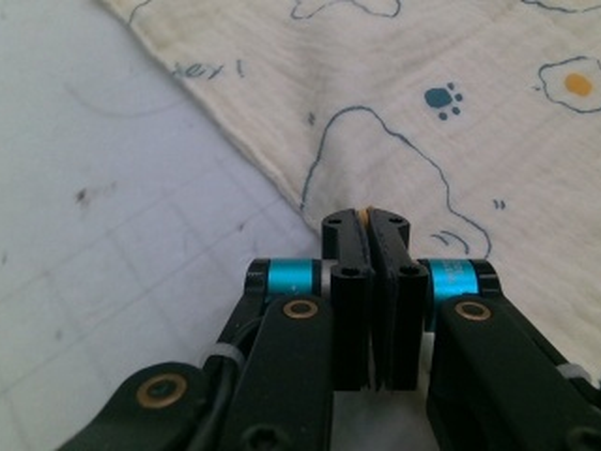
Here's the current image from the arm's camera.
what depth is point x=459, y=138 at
0.138 meters
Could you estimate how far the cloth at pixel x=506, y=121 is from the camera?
0.140 meters
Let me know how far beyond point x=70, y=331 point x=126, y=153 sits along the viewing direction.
0.030 meters
